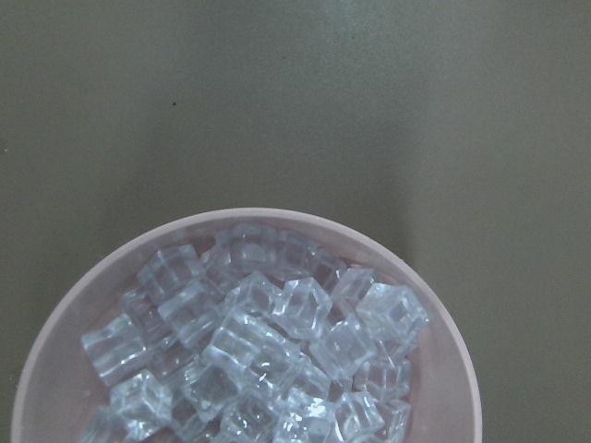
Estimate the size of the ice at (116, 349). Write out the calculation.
Physical size ≈ 2.7 cm
Endpoints: (104, 327), (130, 374)
Size in the image = √((130 − 104)² + (374 − 327)²) = 54 px
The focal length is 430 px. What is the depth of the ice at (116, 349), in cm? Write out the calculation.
Depth = focal length × physical size / size in the image = 430 × 2.7 / 54 = 21.5 cm
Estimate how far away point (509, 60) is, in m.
0.28
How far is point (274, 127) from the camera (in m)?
0.27
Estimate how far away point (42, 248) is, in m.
0.27
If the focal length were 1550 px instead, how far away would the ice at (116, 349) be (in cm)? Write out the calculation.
Depth = focal length × physical size / size in the image = 1550 × 2.7 / 54 = 77.5 cm
